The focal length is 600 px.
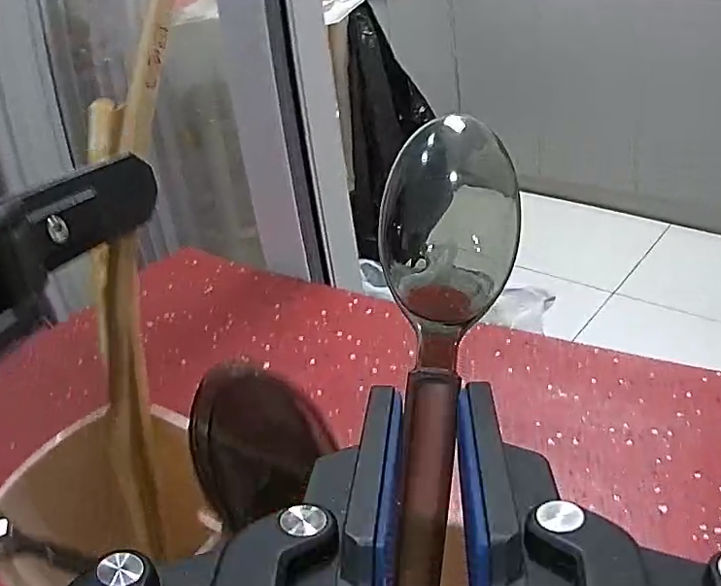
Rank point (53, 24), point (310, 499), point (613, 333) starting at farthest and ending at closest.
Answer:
point (613, 333) → point (53, 24) → point (310, 499)

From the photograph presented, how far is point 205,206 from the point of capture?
0.76 metres

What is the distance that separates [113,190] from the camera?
132mm

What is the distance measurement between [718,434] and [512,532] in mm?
284

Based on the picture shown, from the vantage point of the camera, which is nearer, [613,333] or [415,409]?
[415,409]

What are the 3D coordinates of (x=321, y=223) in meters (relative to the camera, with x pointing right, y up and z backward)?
(-0.036, 0.062, -0.533)

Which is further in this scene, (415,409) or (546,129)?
(546,129)

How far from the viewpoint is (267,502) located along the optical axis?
5.39 inches

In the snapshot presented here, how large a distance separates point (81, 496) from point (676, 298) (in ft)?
4.76

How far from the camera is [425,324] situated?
0.13 m

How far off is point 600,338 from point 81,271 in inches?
43.67

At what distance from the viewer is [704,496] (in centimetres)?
25.6

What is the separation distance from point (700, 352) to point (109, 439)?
1.28 m

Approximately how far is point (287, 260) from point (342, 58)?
15.11 inches

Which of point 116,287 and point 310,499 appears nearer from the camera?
point 310,499

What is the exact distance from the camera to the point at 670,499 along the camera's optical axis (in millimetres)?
260

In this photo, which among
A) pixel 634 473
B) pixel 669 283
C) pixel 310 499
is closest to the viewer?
pixel 310 499

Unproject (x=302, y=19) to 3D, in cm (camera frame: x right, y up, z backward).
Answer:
(-5.1, 22.2, -45.3)

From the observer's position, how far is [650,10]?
139.6 centimetres

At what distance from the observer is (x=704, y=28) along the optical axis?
130.0 cm

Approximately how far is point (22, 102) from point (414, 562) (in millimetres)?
1096

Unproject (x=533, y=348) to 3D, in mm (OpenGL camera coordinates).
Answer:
(117, -39, -394)

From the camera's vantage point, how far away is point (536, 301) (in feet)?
3.40
